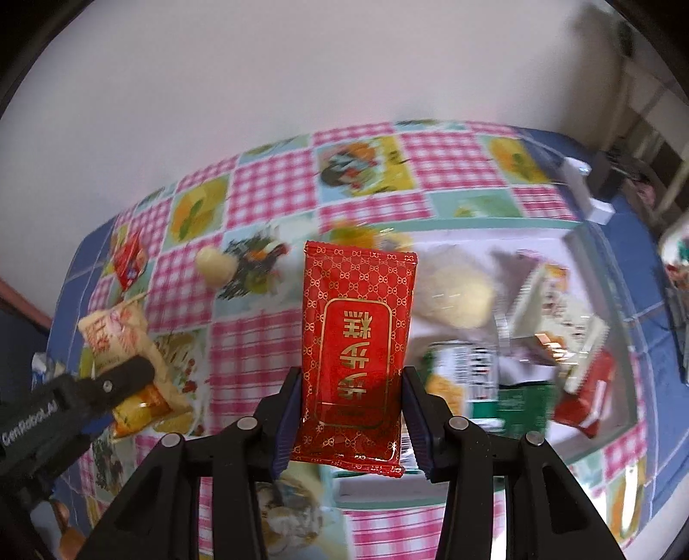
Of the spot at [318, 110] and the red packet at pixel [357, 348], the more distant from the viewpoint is the spot at [318, 110].
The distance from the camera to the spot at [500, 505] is 13.9 cm.
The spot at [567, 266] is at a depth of 21.3 cm.
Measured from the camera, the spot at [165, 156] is 32.4 cm away.
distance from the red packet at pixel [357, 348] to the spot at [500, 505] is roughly 18.5 cm
